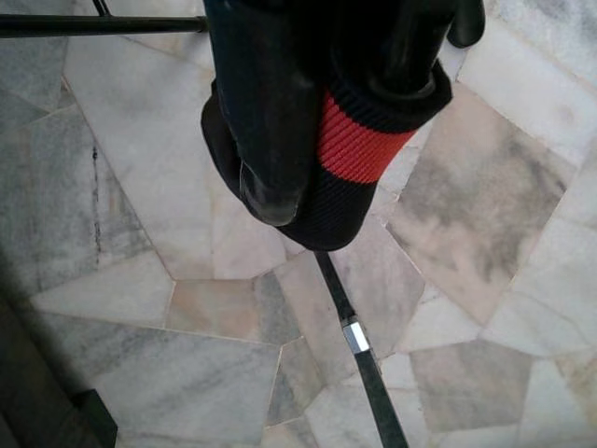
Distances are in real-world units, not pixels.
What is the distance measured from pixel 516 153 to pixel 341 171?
0.74 m

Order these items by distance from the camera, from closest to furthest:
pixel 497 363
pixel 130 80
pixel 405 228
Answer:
pixel 130 80, pixel 405 228, pixel 497 363

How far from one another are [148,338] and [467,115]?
0.75 m

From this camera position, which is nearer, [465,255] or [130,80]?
[130,80]

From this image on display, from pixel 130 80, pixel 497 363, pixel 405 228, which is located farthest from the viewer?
pixel 497 363

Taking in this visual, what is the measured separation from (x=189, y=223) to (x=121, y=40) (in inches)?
12.56

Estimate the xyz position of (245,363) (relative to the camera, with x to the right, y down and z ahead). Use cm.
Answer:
(-11.3, 28.3, 79.2)

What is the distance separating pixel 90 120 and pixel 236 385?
0.59m

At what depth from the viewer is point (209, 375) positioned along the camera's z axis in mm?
797

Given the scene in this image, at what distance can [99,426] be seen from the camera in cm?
76.2

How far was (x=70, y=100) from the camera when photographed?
62.1 centimetres

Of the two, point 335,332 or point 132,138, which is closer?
point 132,138

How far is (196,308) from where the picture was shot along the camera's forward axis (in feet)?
2.45

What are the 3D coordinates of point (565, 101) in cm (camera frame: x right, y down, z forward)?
(47.1, -22.8, 65.5)

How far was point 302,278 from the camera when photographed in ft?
2.41

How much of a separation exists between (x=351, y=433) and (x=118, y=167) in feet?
2.49

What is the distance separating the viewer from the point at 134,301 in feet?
2.41

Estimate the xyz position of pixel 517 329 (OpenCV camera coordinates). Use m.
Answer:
(0.474, 0.216, 0.805)

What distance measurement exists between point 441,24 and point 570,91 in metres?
0.76

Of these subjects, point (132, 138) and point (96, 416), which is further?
point (96, 416)

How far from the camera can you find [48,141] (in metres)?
0.64

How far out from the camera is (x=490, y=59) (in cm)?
62.8

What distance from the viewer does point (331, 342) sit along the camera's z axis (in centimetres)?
78.4
